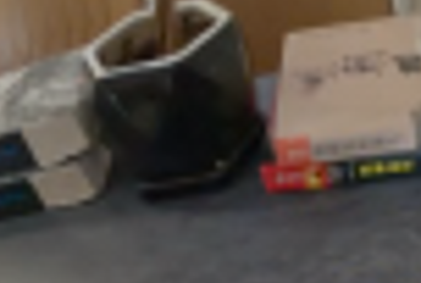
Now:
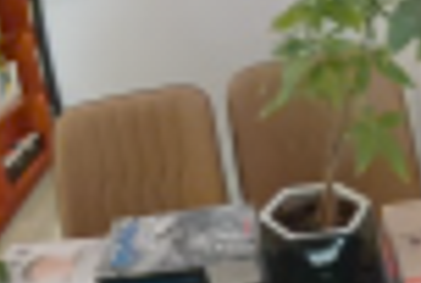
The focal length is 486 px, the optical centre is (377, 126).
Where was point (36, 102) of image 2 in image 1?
out of view
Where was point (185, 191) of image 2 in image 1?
hidden
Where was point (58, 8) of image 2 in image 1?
out of view
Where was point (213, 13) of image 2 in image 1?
out of view
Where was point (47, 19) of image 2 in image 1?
out of view
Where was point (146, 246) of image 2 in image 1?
out of view
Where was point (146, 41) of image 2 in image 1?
out of view
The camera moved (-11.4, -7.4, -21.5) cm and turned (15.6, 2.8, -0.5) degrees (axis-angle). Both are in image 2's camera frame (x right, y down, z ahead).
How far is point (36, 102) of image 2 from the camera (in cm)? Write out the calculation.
Match in image 1: out of view, so can't triangulate
Depth ≈ 280.1 cm
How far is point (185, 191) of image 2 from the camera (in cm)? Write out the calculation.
Match in image 1: hidden, so can't triangulate
Depth ≈ 99.8 cm
